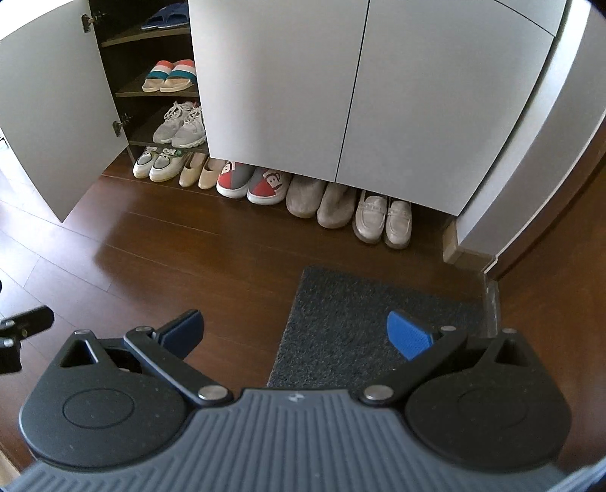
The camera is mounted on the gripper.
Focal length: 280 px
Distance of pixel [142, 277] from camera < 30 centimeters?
No
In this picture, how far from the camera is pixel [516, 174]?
49.6 centimeters
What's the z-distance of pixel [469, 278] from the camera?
78.7 centimeters
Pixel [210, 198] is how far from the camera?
90.1 centimeters
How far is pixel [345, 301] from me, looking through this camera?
72.4 centimeters
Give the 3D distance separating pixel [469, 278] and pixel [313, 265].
51.6 centimeters
